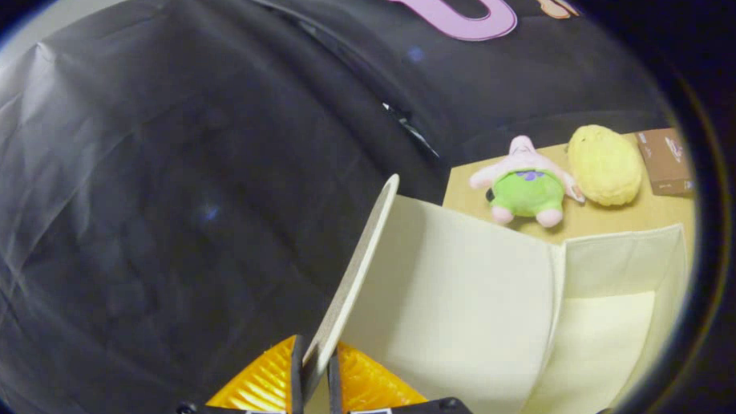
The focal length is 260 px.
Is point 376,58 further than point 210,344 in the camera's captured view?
Yes

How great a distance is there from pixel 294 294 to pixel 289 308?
0.03 m

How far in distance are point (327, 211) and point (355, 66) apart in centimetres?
57.3

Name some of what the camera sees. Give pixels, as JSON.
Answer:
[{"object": "storage box", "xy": [479, 314]}, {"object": "table", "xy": [608, 217]}]

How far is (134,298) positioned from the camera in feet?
0.86

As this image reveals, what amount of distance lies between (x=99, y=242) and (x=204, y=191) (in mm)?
219

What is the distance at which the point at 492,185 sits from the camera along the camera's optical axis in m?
0.47

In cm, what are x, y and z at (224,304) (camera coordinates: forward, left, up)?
(35.6, 23.0, -18.1)

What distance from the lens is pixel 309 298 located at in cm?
45.3

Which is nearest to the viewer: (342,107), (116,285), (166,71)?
(116,285)

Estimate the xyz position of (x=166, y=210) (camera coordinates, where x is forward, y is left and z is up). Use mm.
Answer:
(337, 323, 3)

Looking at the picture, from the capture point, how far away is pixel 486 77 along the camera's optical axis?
618 millimetres

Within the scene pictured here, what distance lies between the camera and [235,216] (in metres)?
0.41

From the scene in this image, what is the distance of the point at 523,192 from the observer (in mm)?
404

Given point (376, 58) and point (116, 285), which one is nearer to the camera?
point (116, 285)

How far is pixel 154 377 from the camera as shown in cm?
23.0

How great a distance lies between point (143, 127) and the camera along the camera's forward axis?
0.33 metres

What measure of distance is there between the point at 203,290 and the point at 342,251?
28.8 centimetres
